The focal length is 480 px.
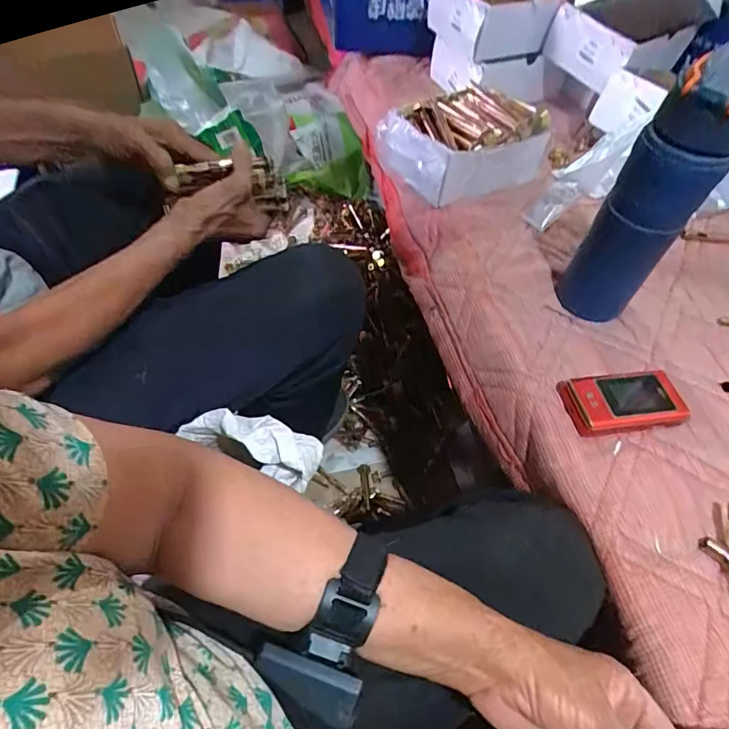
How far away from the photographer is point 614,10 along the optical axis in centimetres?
74.5

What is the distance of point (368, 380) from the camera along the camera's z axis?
0.977 m

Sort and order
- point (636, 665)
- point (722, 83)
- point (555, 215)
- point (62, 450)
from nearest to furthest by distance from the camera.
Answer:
1. point (62, 450)
2. point (636, 665)
3. point (722, 83)
4. point (555, 215)

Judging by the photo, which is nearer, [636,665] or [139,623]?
[139,623]

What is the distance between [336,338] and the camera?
0.515 m

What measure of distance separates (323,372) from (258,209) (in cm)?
20.8

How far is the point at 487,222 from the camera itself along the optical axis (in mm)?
635

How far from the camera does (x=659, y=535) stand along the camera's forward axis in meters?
0.376

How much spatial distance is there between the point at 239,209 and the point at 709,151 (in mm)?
438

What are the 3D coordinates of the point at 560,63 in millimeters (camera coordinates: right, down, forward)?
(322, -491, 826)

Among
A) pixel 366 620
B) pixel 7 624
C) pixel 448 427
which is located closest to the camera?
pixel 7 624

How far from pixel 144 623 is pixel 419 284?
1.538 feet

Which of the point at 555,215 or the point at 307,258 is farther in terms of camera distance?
the point at 555,215

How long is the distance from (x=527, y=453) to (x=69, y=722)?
1.291 ft

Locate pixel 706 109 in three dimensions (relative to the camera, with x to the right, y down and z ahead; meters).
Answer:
(0.256, -0.189, 0.375)

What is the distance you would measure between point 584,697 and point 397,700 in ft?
0.453

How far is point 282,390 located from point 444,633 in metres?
0.321

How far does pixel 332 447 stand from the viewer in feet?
3.049

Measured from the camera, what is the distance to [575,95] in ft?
2.688

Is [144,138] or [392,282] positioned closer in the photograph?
[144,138]

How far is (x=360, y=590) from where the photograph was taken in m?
0.291

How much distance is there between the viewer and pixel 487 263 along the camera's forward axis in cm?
57.7

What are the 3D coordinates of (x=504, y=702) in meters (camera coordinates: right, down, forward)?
(0.085, 0.207, 0.280)
